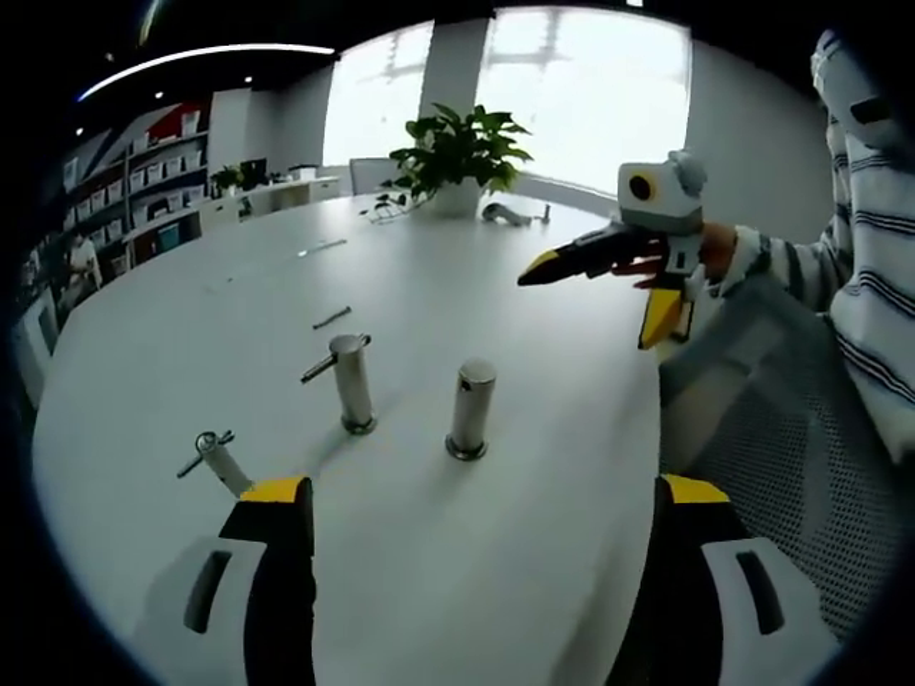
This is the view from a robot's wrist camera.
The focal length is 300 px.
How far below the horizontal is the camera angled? Around 34 degrees.
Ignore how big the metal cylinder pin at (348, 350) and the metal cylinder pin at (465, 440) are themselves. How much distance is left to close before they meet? Around 4.7 cm.
